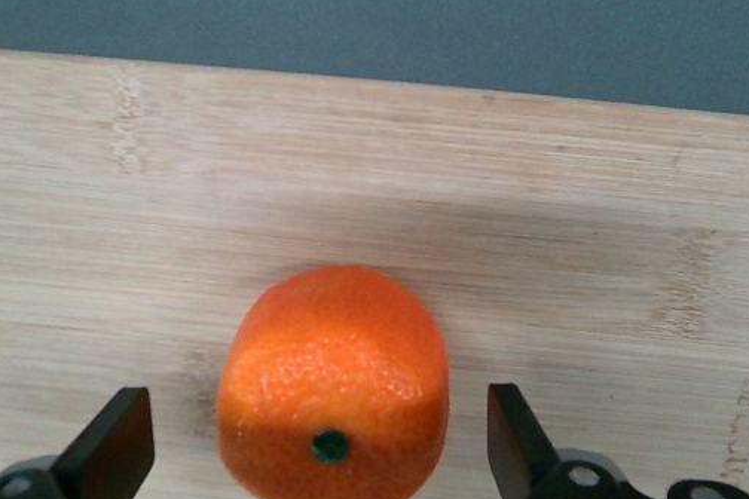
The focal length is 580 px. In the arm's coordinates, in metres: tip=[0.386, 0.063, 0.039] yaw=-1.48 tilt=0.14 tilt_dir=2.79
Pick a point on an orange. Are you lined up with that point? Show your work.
Orange: at (335, 397)
Spot straight below the gripper: (321, 422)
Offset right in the image ≈ 0.006 m
Offset up in the image ≈ 0.021 m
Image right, in the arm's axes = (cos(yaw), sin(yaw)) = (cos(-1.48), sin(-1.48)) = (0.091, -0.996)
Image up, in the arm's axes = (-sin(yaw), cos(yaw)) = (0.996, 0.091)
Move = offset right * image right + offset up * image up = 0.006 * (0.091, -0.996) + 0.021 * (0.996, 0.091) = (0.021, -0.004) m
Target = tip + move = (0.386, 0.063) + (0.021, -0.004) = (0.407, 0.059) m
Length of the move = sqrt(0.021^2 + (-0.004)^2) = 0.021 m
Lined up (within 0.02 m)? 0.021 >= 0.02, so no
